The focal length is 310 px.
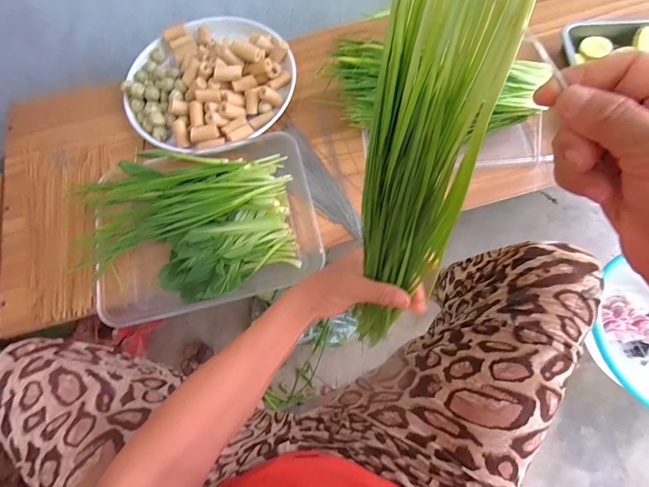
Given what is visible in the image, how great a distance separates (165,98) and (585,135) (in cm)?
69.6

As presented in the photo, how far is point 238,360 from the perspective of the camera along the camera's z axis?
30.7 centimetres

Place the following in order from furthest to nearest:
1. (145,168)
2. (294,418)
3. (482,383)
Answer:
(145,168), (294,418), (482,383)

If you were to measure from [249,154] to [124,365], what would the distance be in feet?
1.33

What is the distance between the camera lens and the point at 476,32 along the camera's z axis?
0.19 meters

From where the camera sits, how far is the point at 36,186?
1.955 feet

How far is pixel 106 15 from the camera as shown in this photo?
76.6 centimetres

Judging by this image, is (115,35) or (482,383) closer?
(482,383)

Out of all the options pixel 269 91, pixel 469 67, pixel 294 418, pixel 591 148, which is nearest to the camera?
pixel 591 148

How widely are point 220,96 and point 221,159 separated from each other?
5.55 inches

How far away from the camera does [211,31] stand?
0.69 metres

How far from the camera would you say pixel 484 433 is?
1.048 ft

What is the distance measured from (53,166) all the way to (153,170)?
0.815ft

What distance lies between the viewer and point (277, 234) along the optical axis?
20.81 inches

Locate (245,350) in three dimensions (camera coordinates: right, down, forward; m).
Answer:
(-0.079, 0.107, 0.312)

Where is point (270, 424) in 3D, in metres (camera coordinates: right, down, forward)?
(-0.084, 0.280, 0.479)

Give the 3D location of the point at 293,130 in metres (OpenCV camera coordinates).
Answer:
(-0.062, -0.222, 0.621)

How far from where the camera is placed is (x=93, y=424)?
37.4cm

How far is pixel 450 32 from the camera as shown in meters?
0.20

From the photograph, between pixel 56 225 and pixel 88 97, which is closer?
pixel 56 225

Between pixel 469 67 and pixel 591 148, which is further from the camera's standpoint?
pixel 469 67

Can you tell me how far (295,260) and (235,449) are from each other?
278mm

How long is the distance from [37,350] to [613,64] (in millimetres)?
612
